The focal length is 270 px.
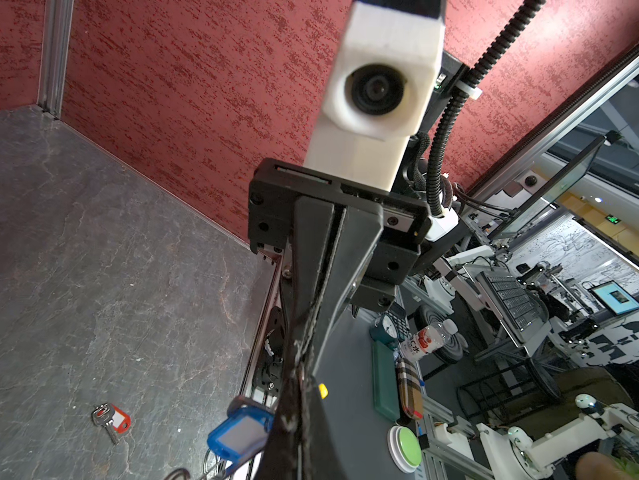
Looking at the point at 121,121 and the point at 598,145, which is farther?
the point at 121,121

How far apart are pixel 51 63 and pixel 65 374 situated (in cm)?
67.4

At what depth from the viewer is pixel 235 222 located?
82.5 cm

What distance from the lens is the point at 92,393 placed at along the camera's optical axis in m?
0.37

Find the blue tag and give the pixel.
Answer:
(241, 432)

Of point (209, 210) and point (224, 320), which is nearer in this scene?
point (224, 320)

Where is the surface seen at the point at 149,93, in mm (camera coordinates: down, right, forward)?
(-342, -427, 642)

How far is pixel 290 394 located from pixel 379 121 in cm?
9.2

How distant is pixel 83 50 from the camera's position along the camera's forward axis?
59.7cm

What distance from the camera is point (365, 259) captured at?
4.96 inches

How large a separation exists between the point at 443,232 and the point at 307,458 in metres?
0.41

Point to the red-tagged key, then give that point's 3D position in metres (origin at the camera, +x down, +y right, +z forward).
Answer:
(117,419), at (0.243, -0.293, 0.370)

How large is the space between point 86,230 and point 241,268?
0.34 m

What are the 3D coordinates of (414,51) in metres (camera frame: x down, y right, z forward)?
(-0.051, 0.027, 0.080)

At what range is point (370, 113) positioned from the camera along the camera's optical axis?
0.10 m

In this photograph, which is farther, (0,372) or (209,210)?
(209,210)

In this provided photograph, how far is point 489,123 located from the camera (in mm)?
650

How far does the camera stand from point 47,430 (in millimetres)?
320

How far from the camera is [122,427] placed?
0.37 m
